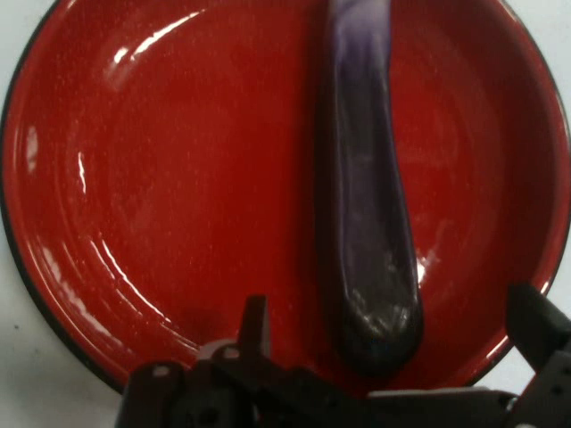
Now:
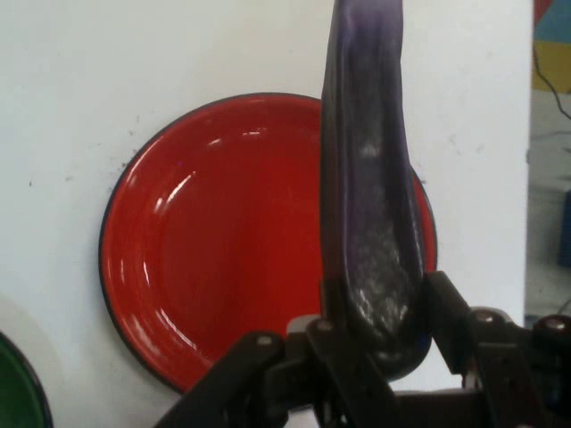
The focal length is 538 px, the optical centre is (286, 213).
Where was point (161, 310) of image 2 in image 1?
[103, 244]
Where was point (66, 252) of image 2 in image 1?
out of view
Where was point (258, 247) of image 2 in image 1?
[271, 156]
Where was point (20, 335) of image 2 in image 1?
out of view
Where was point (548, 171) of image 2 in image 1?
out of view
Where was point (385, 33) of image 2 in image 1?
moved
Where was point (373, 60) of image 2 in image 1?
moved
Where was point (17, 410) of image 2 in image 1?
out of view
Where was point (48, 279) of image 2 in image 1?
out of view
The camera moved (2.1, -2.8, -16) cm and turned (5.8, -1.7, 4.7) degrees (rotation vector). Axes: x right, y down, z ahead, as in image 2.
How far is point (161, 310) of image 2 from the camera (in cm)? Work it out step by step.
In image 1: (103, 244)
Lens distortion: small
With the camera's turn undone = (103, 244) rotated by (-5.8, 1.7, -4.7) degrees = (124, 313)
Shift in x = 124 - 161 = -37 px
Pixels from centre = 124 - 286 = -162 px
Depth = (focal length * move right - pixels from centre * move ahead) / shift = (538 * 2.1 - (-162) * (-16)) / (-37) = (1129.8 - 2592) / (-37) = -1462.2 / (-37) = 39.5 cm
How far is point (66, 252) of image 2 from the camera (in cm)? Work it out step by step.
In image 1: out of view, so can't triangulate
Estimated depth ~ 41.6 cm
